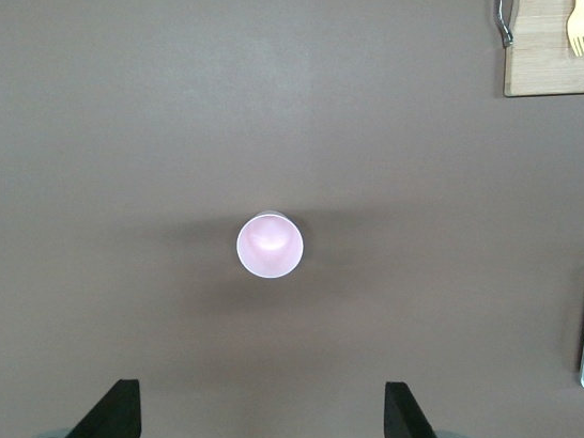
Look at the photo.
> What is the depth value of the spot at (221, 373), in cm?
59.8
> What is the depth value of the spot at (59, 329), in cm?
56.8
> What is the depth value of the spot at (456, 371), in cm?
62.2
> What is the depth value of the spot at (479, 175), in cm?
56.0
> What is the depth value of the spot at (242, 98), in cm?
52.0
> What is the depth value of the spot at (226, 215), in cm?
55.0
